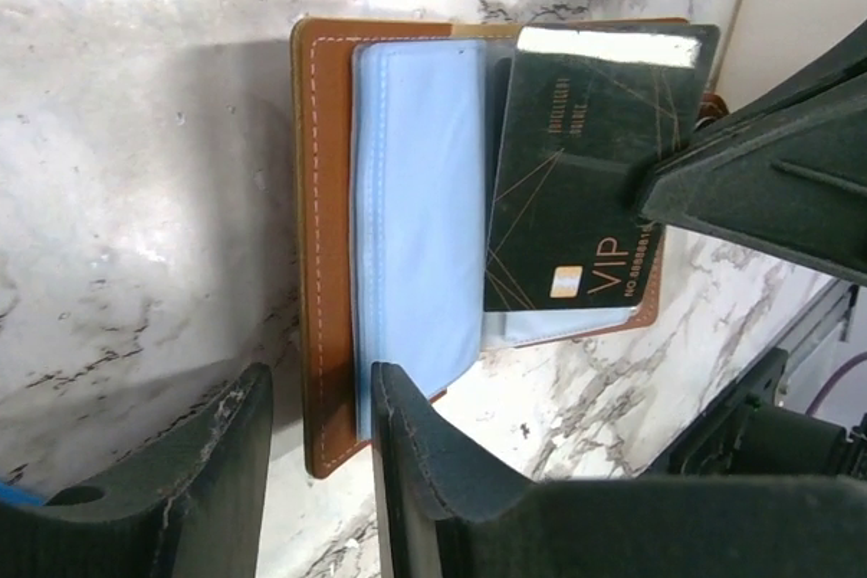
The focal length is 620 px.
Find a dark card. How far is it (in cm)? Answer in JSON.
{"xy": [606, 92], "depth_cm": 16.6}
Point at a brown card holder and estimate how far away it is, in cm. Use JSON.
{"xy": [325, 39], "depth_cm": 12.0}
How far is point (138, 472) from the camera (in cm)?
8.2
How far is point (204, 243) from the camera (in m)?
0.139
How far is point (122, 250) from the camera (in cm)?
12.7
